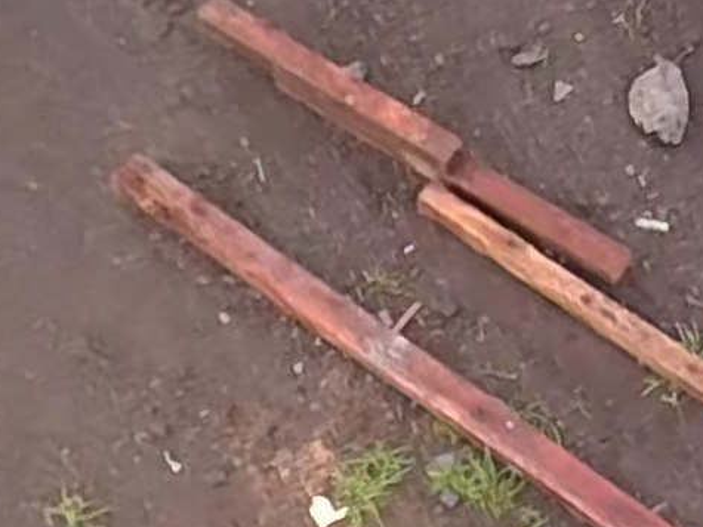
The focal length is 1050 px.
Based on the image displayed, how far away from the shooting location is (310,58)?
1.43 m

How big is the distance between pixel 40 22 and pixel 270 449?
0.72 m

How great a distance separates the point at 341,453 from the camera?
1339 mm

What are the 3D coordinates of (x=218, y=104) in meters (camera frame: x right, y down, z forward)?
(-0.175, -0.219, 1.523)

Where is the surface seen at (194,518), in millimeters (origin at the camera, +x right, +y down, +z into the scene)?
(-187, 316, 1346)

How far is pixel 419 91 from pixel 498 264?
0.29 meters

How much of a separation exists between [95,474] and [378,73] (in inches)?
25.58

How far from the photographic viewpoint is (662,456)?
1270 millimetres

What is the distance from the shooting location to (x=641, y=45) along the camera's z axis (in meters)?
1.49

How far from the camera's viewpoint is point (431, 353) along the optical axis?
1.36m

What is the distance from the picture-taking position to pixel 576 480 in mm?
1232

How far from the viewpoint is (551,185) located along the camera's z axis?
1.43 m

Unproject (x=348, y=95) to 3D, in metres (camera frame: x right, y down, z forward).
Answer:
(0.001, -0.222, 1.430)

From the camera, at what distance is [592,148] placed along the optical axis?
144.0 cm

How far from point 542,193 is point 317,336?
0.36 metres

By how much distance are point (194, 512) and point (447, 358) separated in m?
0.36

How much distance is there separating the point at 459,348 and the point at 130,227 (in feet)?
1.51

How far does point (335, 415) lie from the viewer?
53.37 inches
